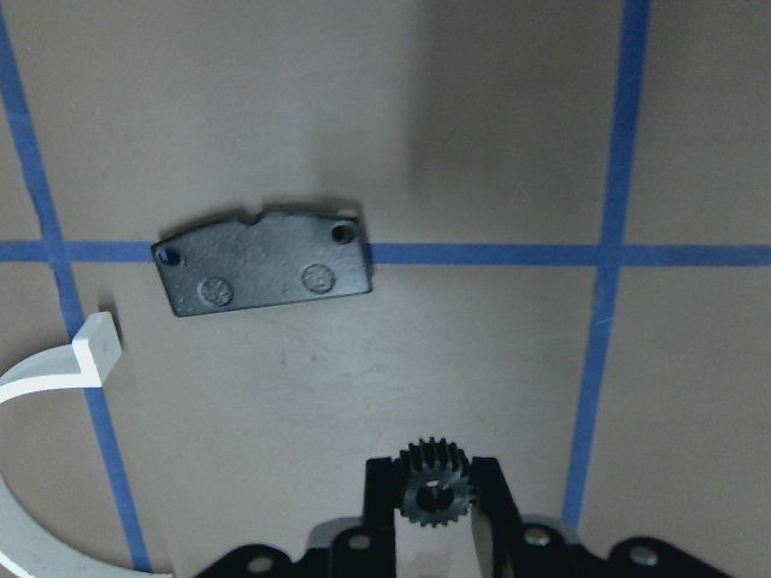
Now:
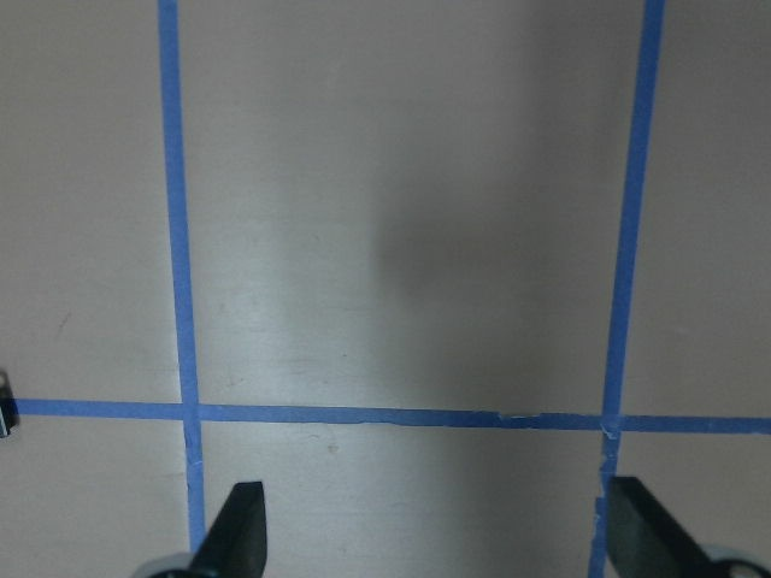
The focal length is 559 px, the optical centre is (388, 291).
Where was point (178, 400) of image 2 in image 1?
[598, 242]
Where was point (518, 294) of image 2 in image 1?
out of view
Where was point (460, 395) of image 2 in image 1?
out of view
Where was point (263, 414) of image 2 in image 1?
[710, 260]
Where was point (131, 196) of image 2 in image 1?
out of view
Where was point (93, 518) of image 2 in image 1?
[455, 394]
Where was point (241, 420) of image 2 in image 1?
[677, 268]
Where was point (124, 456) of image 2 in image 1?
[509, 318]
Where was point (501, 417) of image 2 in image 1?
out of view
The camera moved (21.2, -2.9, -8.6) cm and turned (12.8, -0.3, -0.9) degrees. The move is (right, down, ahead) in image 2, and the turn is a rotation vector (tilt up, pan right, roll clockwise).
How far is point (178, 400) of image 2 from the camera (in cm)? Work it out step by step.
In image 1: (598, 242)
Lens distortion: small
Without the rotation = (598, 242) rotated by (-12.8, 0.3, 0.9) degrees = (602, 371)
Parallax in x = 602 − 178 = 424 px
Pixels from centre = 602 − 388 = 214 px
Depth = (focal length × move right − pixels from centre × move ahead) / parallax = (559 × 21.2 − 214 × (-8.6)) / 424 = (11850.8 − (-1840.4)) / 424 = 13691.2 / 424 = 32.3 cm
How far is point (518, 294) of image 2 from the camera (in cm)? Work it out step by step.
In image 1: out of view, so can't triangulate
Depth ≈ 30.5 cm
